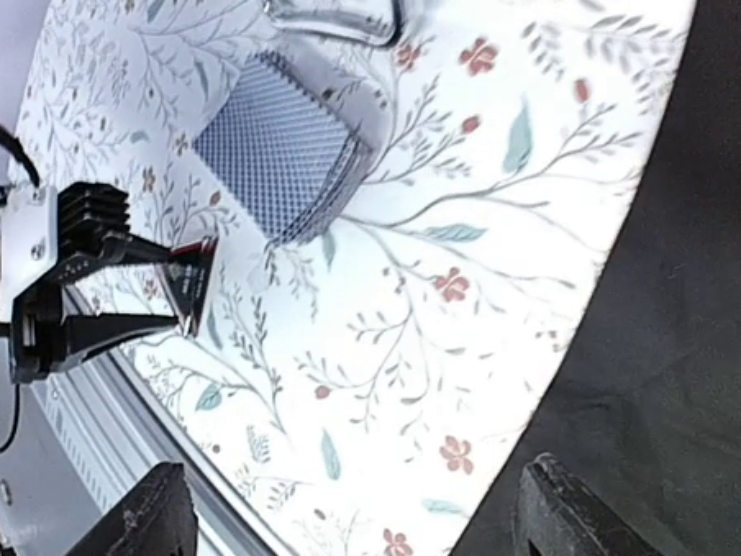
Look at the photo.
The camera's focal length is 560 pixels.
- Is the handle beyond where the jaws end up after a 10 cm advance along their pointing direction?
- yes
